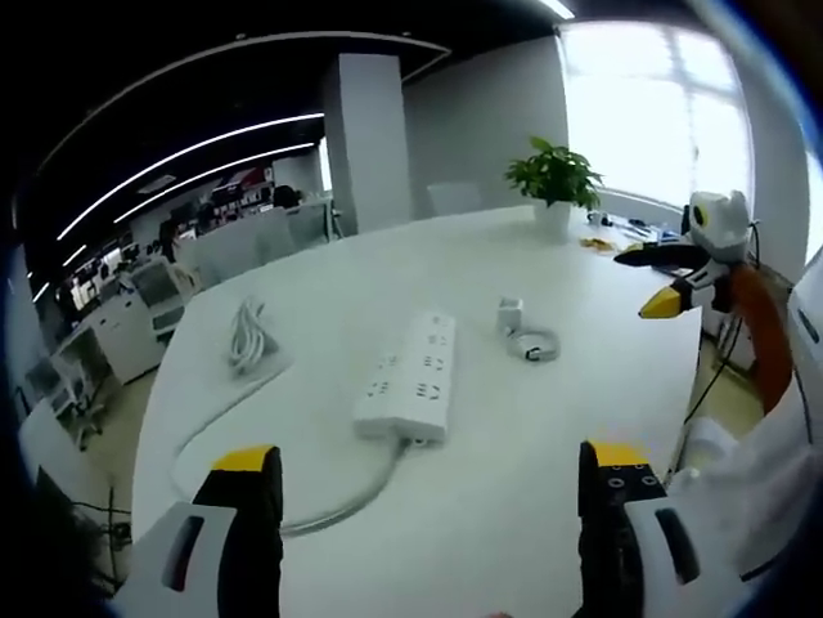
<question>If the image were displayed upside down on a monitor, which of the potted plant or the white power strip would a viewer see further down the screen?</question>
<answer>The potted plant.</answer>
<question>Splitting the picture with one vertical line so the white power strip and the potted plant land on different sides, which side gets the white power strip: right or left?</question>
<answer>Left.</answer>
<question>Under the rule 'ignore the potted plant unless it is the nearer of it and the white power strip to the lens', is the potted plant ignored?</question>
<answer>Yes.</answer>
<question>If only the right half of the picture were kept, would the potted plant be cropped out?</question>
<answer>No.</answer>
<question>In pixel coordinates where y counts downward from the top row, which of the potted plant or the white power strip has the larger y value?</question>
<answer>The white power strip.</answer>
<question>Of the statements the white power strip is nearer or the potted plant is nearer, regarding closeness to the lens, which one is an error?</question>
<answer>The potted plant is nearer.</answer>
